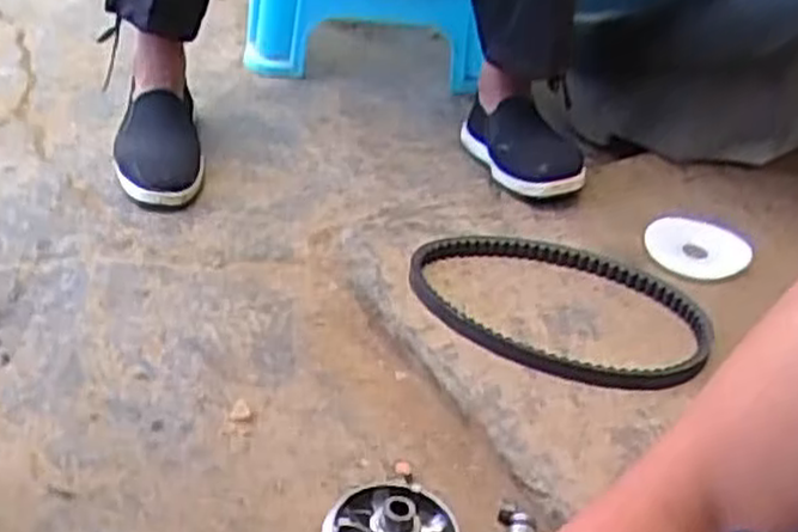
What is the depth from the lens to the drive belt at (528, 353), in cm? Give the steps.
Edge pixels: (409, 259), (709, 359)
Real span parallel to the image plane: about 30.9 cm
Span in pixels = sqrt((709 - 409)^2 + (359 - 259)^2) = 316 px
Focal length: about 900 px
Depth = focal length * real span / span in pixels = 900 * 30.9 / 316 = 88.0 cm
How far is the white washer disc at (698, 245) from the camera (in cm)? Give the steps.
Edge pixels: (643, 234), (750, 264)
Real span parallel to the image plane: about 11.8 cm
Span in pixels = sqrt((750 - 643)^2 + (264 - 234)^2) = 111 px
Depth = focal length * real span / span in pixels = 900 * 11.8 / 111 = 95.7 cm
